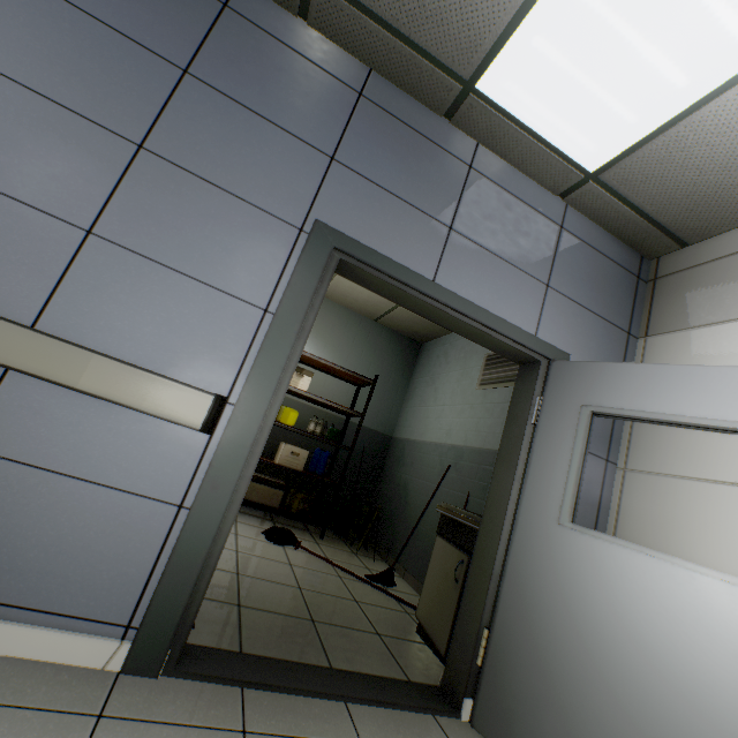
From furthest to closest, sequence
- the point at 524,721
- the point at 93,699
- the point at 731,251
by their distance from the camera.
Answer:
the point at 731,251 → the point at 524,721 → the point at 93,699

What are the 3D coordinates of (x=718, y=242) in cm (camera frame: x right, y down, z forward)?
(240, -86, 253)

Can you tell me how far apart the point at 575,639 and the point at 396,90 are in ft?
10.3

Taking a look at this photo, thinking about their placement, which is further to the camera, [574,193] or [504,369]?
[504,369]

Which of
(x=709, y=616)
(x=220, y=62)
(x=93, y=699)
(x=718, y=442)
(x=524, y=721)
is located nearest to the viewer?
(x=93, y=699)

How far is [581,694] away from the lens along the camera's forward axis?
164 centimetres

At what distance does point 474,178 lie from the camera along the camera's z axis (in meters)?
2.43

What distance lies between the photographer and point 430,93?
2.27 meters

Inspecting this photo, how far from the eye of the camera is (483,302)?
7.66ft

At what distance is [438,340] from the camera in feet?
19.2

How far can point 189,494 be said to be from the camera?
1646 millimetres

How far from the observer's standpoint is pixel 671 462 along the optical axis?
2264mm

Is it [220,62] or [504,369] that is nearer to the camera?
[220,62]

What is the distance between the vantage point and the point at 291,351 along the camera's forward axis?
185 cm

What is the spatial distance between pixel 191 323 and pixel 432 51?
198 centimetres

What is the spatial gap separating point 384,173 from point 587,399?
177cm

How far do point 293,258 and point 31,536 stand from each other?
1619mm

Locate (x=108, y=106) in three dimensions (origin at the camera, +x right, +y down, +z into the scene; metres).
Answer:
(-1.21, -1.22, 1.72)

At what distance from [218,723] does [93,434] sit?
4.01ft

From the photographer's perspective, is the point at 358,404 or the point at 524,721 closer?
the point at 524,721

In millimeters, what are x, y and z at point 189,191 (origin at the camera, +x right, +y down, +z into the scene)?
(-875, -863, 1800)

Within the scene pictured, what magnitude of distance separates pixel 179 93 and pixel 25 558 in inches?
85.7

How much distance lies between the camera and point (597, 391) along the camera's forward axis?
2.09 meters
